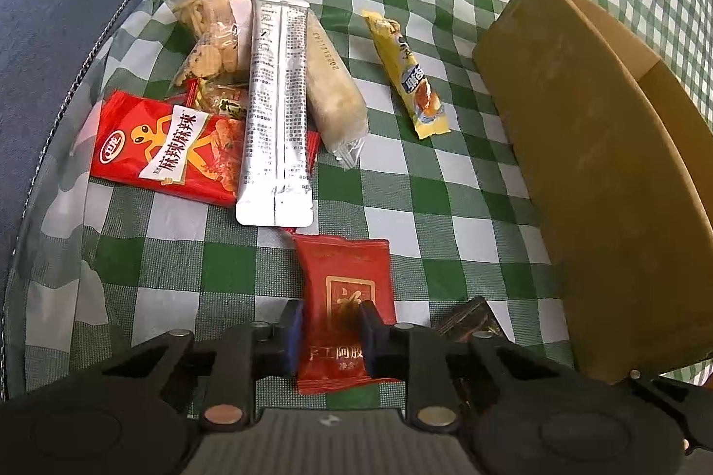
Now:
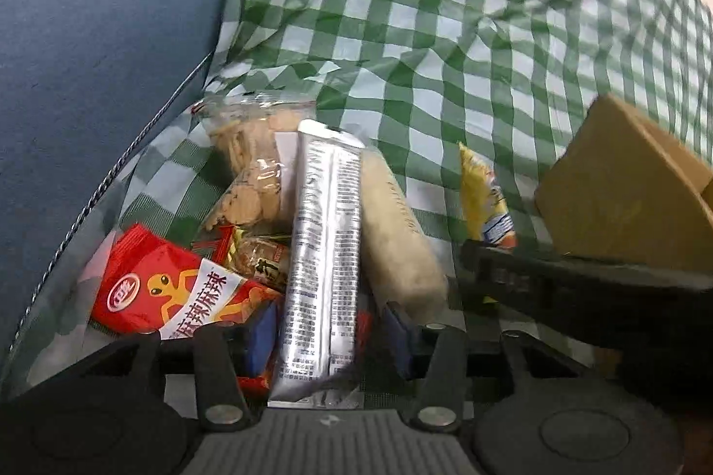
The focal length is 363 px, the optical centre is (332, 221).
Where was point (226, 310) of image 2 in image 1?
[198, 143]
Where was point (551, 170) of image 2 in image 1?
[487, 32]
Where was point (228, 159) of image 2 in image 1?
[190, 27]
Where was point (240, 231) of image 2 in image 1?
[204, 81]
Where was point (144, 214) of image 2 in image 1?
[123, 83]
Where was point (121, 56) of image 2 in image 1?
out of view
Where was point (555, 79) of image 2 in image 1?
out of view
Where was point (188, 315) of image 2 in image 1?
[167, 153]
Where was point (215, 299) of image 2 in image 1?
[188, 136]
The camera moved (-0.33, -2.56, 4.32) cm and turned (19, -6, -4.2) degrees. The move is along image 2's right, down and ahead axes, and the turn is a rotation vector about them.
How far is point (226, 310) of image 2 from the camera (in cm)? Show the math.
Same point in image 1: (198, 143)
Lens distortion: too large to triangulate
Depth ≈ 16.7 cm
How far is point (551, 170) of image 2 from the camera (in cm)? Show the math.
Same point in image 1: (487, 32)
Lens distortion: too large to triangulate
Depth ≈ 30.4 cm
